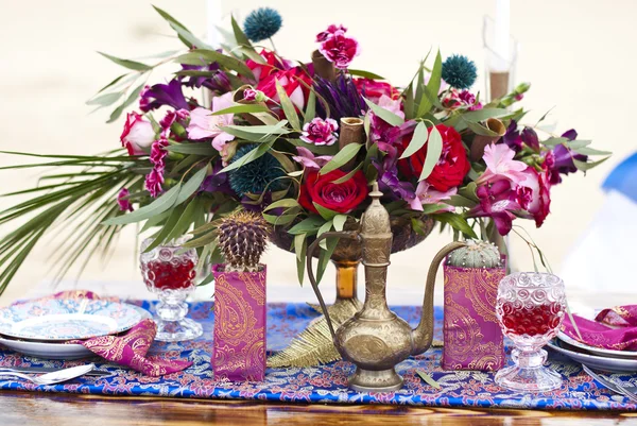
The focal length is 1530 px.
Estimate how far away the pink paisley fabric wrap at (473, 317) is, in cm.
197.2
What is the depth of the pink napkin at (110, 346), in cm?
197.6
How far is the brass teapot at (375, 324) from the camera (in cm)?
187.5
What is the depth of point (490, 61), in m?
2.314
